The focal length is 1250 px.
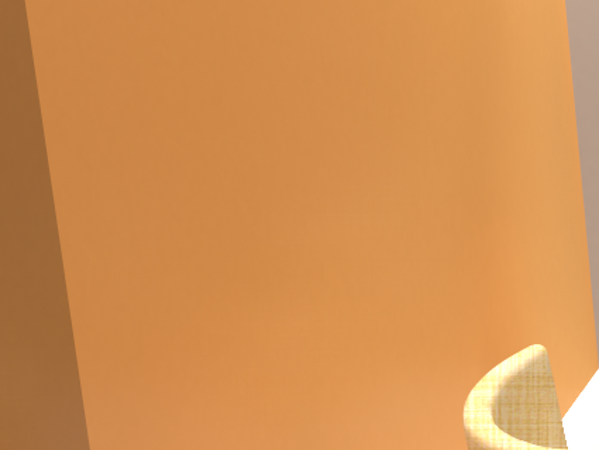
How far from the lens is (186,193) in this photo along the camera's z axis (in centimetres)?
231

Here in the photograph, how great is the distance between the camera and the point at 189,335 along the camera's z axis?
2.29 meters

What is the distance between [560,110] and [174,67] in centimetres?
328

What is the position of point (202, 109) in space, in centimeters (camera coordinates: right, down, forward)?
(-19, -22, 239)

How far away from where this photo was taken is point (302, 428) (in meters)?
2.71

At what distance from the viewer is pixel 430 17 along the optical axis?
373 cm

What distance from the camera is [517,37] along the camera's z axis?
470 cm

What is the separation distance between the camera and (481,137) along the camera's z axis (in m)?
4.16

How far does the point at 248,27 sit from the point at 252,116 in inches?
7.3

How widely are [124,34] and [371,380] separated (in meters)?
1.28

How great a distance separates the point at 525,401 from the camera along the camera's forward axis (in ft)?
7.24

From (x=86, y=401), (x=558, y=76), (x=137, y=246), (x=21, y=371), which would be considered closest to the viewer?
(x=21, y=371)

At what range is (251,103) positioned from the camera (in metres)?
2.59

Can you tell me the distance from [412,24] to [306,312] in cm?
115

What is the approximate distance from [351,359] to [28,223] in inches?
50.6

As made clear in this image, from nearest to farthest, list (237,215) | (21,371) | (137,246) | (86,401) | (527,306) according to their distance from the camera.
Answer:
(21,371) < (86,401) < (137,246) < (237,215) < (527,306)

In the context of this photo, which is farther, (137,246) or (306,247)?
(306,247)

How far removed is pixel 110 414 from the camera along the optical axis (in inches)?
80.2

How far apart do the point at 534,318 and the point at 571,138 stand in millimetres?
1120

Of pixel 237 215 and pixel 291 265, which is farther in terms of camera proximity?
pixel 291 265

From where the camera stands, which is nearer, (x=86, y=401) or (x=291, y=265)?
(x=86, y=401)

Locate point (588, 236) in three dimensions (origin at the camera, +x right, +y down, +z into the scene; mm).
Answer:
(1305, 51, 5640)

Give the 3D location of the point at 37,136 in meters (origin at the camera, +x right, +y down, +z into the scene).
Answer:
(-0.40, -0.13, 1.91)
